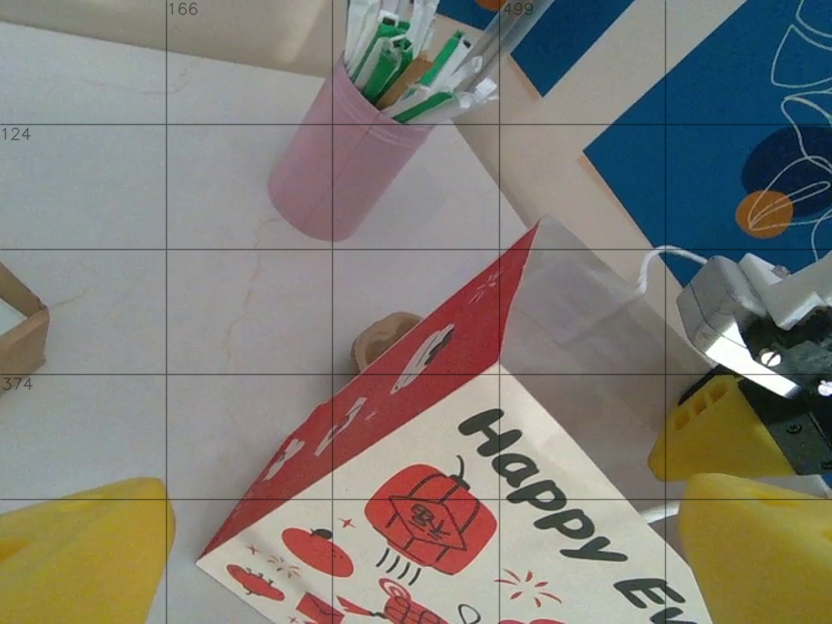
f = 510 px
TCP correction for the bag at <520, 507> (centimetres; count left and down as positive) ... [-3, +6]
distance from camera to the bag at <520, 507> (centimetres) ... 17
